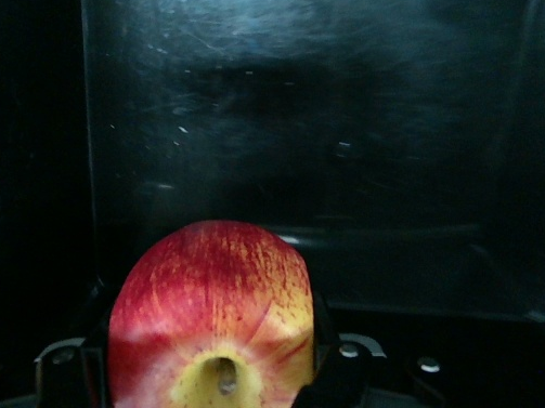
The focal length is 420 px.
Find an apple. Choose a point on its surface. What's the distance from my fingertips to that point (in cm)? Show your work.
Where the fingertips would meet: pixel (220, 311), depth: about 16.4 cm
Apple: pixel (211, 321), depth: about 11.4 cm
Ahead = object depth - fingertip depth = 11.4 - 16.4 = -5.0 cm
Right of the fingertips: about 0.1 cm
Down from the fingertips: about -1.6 cm
Distance = sqrt(ahead^2 + right^2 + down^2) = sqrt((-5.0)^2 + 0.1^2 + (-1.6)^2) = 5.3 cm
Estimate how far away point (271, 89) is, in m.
0.229
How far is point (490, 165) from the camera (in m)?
0.238
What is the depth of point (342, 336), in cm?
13.0
